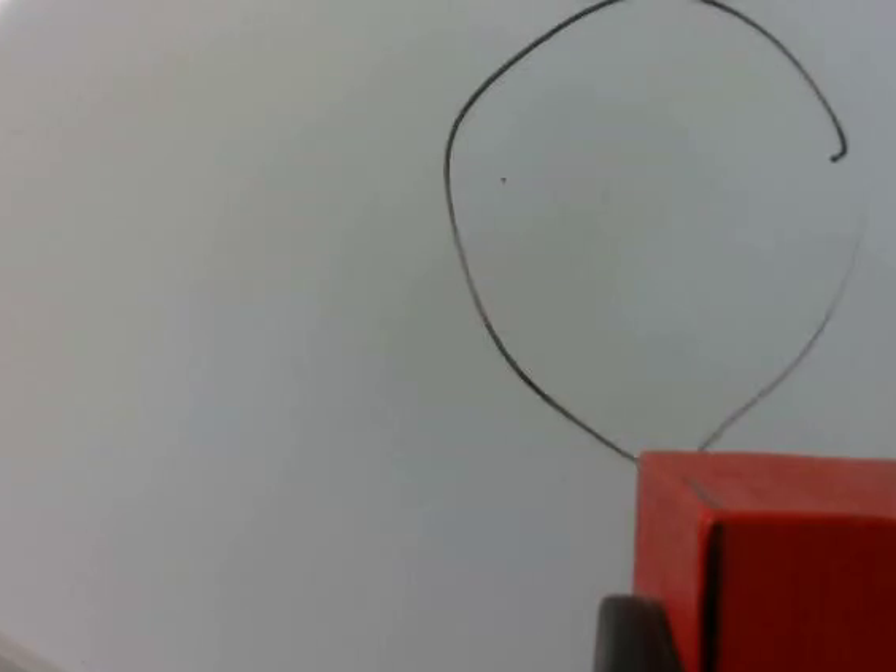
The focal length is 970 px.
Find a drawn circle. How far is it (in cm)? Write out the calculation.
Position in the image: (645, 223)
Edges: (515, 55), (792, 368)
Apparent span = √((792 − 515)² + (368 − 55)²) = 418 px
Physical span ≈ 11.1 cm
Depth = focal length × physical span / apparent span = 970 × 11.1 / 418 = 25.8 cm
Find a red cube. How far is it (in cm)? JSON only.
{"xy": [828, 610], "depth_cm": 9.7}
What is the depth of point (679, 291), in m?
0.253
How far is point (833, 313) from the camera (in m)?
0.252
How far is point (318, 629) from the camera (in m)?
0.248
